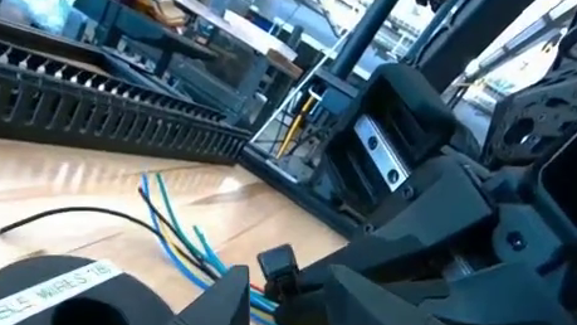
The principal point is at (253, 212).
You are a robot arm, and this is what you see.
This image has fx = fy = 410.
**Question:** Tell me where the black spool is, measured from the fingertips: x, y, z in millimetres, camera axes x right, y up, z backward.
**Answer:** (-71, -14, -20)

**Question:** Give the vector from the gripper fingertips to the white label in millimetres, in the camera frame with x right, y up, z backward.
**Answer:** (-77, -8, -14)

